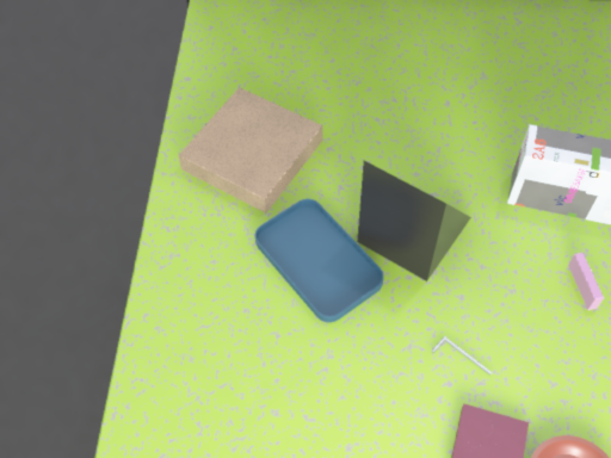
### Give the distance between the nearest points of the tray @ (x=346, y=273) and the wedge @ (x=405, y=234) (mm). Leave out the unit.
6

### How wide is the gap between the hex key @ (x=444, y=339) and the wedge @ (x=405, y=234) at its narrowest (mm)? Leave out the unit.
66

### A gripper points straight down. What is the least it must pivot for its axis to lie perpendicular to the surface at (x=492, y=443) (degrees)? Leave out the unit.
0

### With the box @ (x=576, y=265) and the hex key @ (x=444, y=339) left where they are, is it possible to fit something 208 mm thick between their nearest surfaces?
no

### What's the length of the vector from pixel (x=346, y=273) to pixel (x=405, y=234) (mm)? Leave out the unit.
87

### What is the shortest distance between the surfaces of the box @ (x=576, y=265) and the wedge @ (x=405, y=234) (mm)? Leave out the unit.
117

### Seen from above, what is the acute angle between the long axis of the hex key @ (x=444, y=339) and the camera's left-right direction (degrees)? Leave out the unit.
42

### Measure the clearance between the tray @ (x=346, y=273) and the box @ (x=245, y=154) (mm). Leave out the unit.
16

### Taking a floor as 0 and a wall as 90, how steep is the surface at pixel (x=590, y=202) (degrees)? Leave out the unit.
90

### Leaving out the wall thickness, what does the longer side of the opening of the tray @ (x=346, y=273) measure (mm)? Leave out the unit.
137

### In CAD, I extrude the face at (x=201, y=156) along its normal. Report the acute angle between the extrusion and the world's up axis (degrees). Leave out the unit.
0

